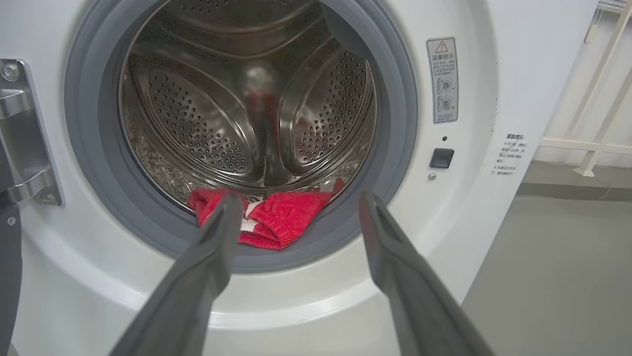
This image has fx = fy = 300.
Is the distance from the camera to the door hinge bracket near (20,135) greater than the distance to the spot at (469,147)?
no

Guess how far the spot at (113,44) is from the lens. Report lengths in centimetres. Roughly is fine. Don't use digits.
twenty-four centimetres

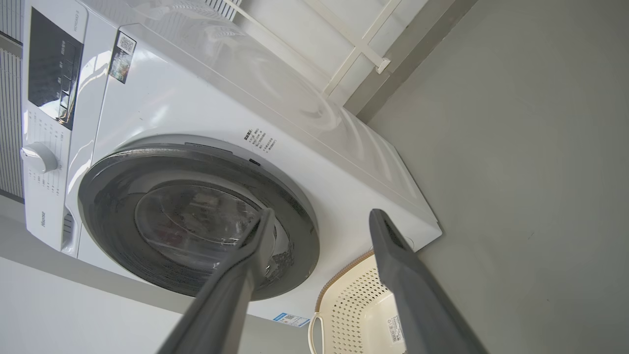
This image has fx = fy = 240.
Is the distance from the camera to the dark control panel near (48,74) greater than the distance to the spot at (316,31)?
no

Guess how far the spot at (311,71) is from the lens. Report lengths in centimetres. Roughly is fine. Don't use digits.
one hundred thirty centimetres

